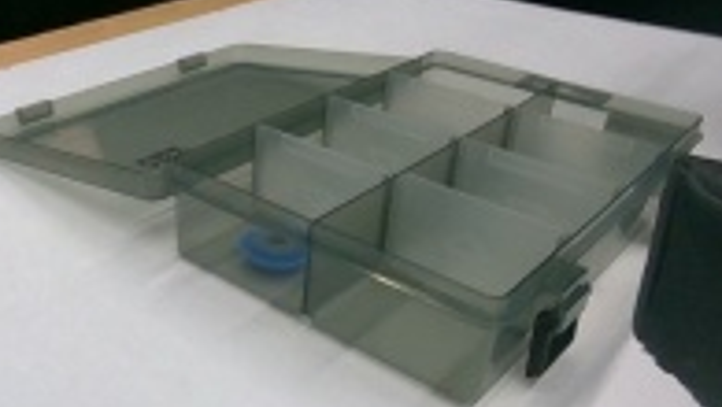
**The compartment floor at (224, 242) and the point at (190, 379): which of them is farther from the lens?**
It would be the compartment floor at (224, 242).

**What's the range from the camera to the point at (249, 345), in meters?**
0.260m from the camera.

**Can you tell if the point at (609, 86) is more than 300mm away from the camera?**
yes

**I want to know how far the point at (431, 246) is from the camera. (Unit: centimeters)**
That's 29.2cm.

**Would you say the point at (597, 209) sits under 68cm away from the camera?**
yes

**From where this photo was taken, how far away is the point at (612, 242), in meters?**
Roughly 0.320m from the viewpoint.

